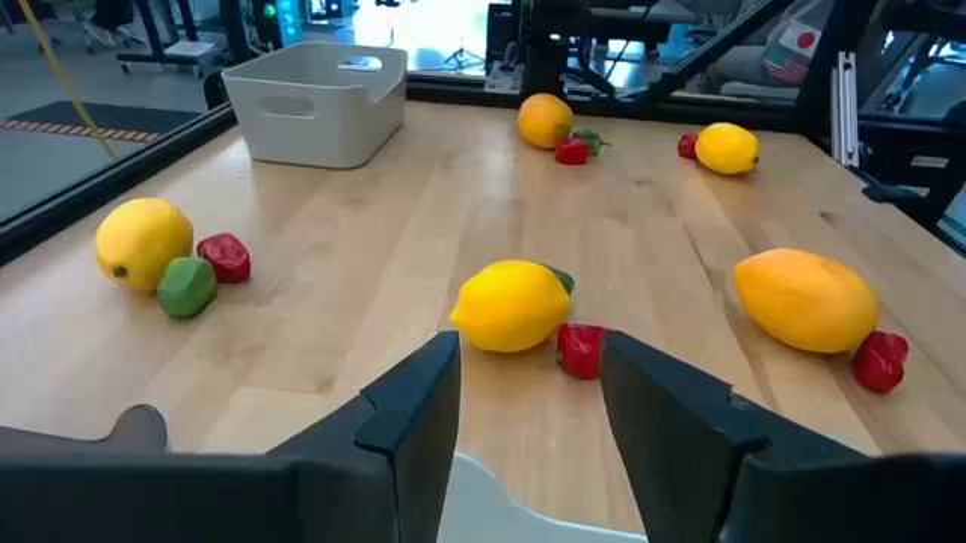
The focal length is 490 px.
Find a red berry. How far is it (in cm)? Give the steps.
Location: (581, 350)
Endpoints: (576, 375), (581, 324)
Span in pixels = sqrt((581 - 576)^2 + (375 - 324)^2) = 51 px
True span: about 2.8 cm
Depth = focal length * true span / span in pixels = 490 * 2.8 / 51 = 26.9 cm
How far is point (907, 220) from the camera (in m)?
0.46
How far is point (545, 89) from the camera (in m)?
0.67
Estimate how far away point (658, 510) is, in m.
0.08
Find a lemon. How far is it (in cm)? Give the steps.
Location: (513, 306)
Endpoints: (458, 299), (567, 313)
Span in pixels = sqrt((567 - 458)^2 + (313 - 299)^2) = 110 px
True span: about 6.4 cm
Depth = focal length * true span / span in pixels = 490 * 6.4 / 110 = 28.5 cm
